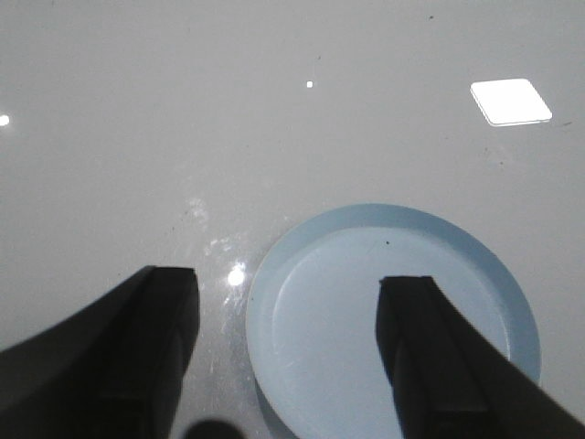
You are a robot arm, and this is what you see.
Give me the range from the camera to pixel (x=4, y=327). Give it in m. Format: JSON
=> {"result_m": 0.304}
pixel (x=77, y=205) vs pixel (x=271, y=295), which is further away
Format: JSON
=> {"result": "pixel (x=77, y=205)"}
In terms of depth, which comes first from the camera: pixel (x=311, y=422) or pixel (x=298, y=279)? Format: JSON
=> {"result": "pixel (x=311, y=422)"}
need distance pixel (x=4, y=327) to pixel (x=210, y=388)
Give it in m. Format: JSON
=> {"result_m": 0.149}
Depth to pixel (x=291, y=320), please. Give it in m. Format: JSON
=> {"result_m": 0.306}
